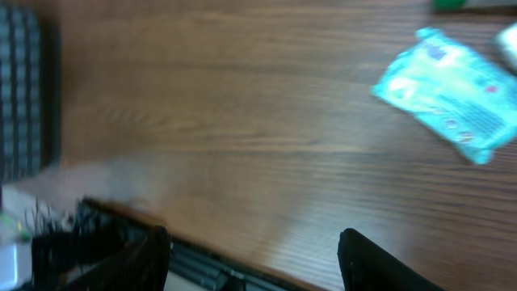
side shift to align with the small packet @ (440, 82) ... Right 0.17 meters.
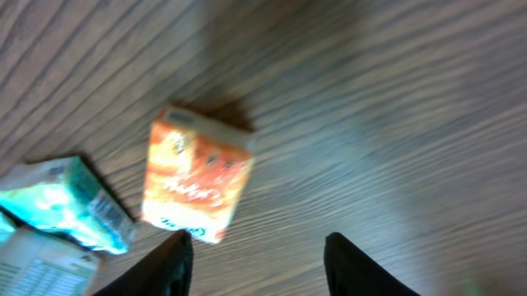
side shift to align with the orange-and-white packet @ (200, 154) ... Left 0.03 meters.
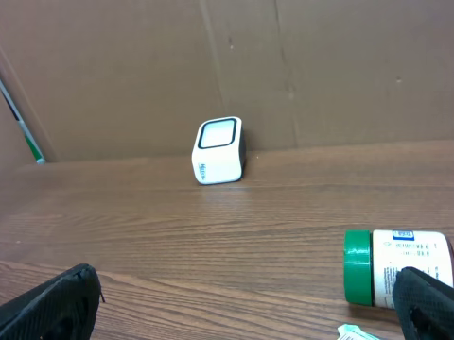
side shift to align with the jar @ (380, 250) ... Right 0.11 meters.
